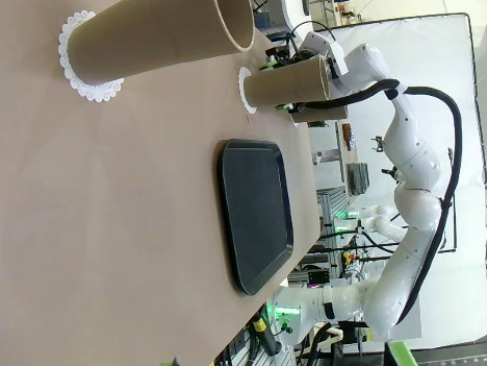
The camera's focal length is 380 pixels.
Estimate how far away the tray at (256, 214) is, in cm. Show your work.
Real size ≈ 28.0 cm
Opposite edges: (246, 140), (265, 284)
Size in the image = √((265 - 246)² + (284 - 140)²) = 145 px
Distance = focal length × real size / size in the image = 380 × 28.0 / 145 = 73.4 cm
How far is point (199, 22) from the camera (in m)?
0.24
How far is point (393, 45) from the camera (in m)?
3.40
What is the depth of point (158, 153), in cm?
42.3
